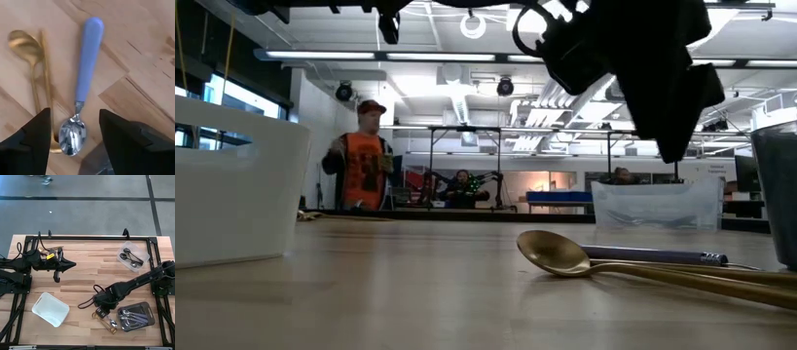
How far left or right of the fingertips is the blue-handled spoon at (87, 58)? right 1.2 centimetres
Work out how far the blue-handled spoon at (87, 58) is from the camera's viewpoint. 16.0 centimetres
